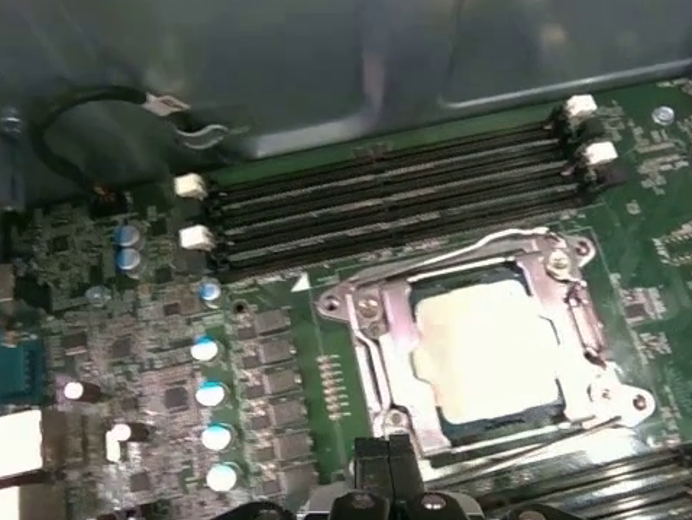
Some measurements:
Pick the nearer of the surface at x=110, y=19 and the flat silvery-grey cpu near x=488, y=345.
The nearer one is the surface at x=110, y=19.

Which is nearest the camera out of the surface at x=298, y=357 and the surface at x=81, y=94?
The surface at x=81, y=94, by the look of it.

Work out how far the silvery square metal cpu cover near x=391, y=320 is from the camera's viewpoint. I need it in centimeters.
The camera is 19.7 cm from the silvery square metal cpu cover near x=391, y=320.

